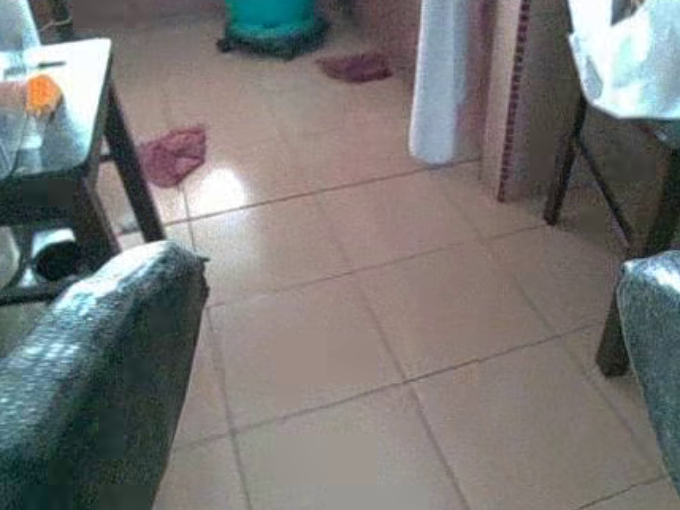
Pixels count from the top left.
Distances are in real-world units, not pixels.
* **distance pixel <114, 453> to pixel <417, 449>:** 87.7 centimeters
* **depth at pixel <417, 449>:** 90.1 centimeters
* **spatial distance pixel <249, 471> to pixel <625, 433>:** 53.1 centimeters
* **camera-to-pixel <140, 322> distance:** 7.6 centimeters
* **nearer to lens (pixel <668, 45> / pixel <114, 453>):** Pixel <114, 453>
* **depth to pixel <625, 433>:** 89.2 centimeters
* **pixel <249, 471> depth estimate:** 90.0 centimeters
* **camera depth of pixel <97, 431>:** 6.7 centimeters
